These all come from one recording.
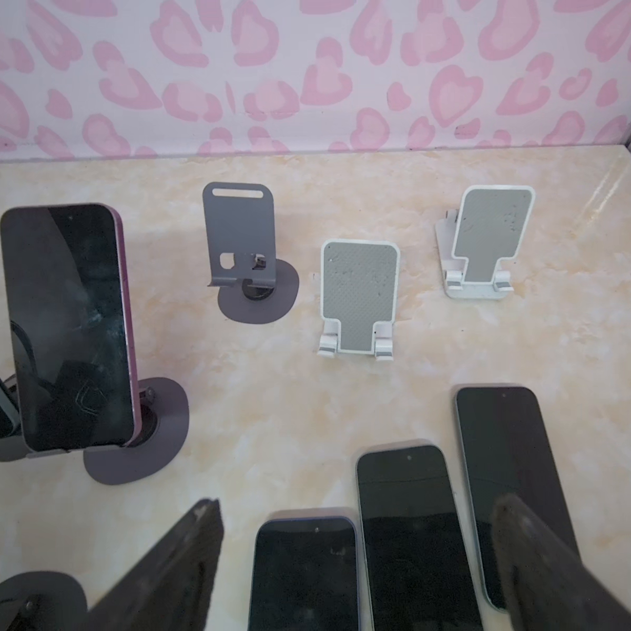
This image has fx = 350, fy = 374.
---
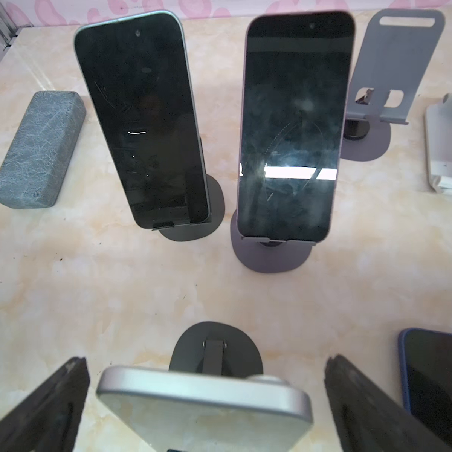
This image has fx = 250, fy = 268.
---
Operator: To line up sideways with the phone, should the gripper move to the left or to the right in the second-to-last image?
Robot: right
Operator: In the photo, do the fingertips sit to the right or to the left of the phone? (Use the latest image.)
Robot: right
